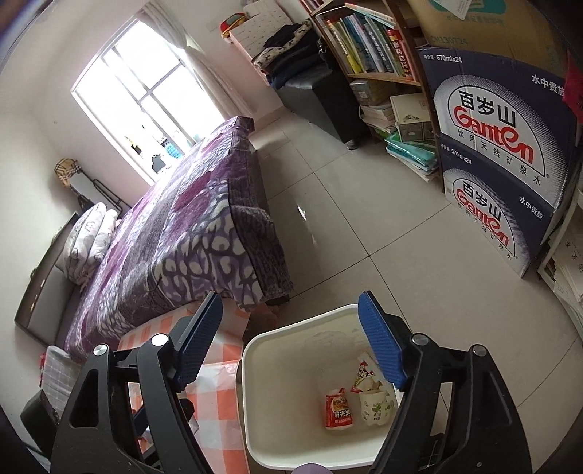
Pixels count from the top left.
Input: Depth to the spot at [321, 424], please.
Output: approximately 14.8 inches
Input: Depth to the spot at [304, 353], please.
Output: approximately 15.1 inches
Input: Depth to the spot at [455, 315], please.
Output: approximately 15.8 inches
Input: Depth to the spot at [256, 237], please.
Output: approximately 20.3 inches
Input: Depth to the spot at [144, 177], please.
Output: approximately 87.5 inches
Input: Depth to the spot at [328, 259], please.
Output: approximately 28.1 inches
